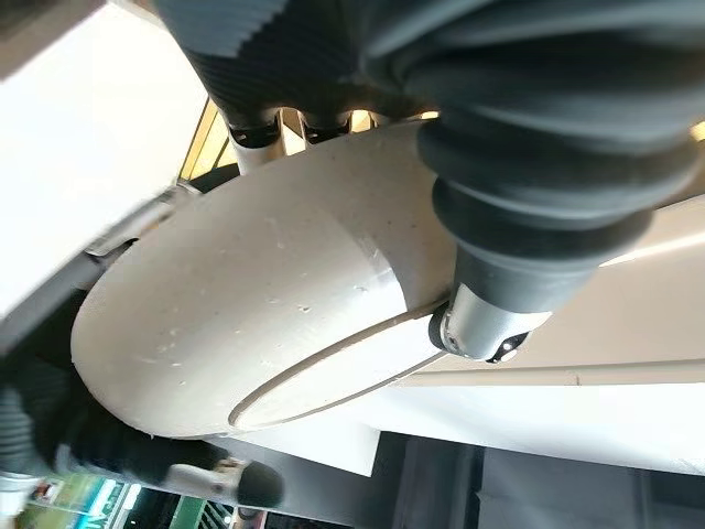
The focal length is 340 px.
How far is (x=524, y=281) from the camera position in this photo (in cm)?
7.1

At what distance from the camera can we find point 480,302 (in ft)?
0.28

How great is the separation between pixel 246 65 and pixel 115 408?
0.13 metres

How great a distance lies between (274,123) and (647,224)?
0.11 meters

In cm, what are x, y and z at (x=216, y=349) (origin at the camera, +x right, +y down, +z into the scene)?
(-4.5, 2.0, 10.8)

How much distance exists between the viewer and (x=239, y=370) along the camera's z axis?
113 millimetres

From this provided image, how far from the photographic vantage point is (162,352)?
10.8 cm

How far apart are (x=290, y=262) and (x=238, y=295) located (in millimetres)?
20

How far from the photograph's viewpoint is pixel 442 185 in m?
0.07

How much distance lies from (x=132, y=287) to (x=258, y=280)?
0.129ft

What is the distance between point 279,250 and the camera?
0.10 meters

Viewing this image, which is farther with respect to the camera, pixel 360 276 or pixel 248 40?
pixel 360 276

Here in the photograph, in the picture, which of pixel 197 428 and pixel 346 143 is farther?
pixel 197 428

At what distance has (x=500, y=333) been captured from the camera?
3.65 inches

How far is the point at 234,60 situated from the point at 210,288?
61 millimetres

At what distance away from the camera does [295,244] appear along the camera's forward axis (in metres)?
0.10

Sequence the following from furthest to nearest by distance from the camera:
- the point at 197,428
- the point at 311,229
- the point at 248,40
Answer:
the point at 197,428 → the point at 311,229 → the point at 248,40

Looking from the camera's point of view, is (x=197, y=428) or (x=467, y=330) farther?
(x=197, y=428)

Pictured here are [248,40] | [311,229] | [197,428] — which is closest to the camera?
[248,40]

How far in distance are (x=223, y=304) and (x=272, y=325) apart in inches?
0.65

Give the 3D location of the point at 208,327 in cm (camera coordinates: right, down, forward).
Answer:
(-4.7, 1.3, 10.6)

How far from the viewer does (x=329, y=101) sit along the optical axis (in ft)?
0.30

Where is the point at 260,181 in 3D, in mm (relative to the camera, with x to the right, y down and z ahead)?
(-27, -28, 93)
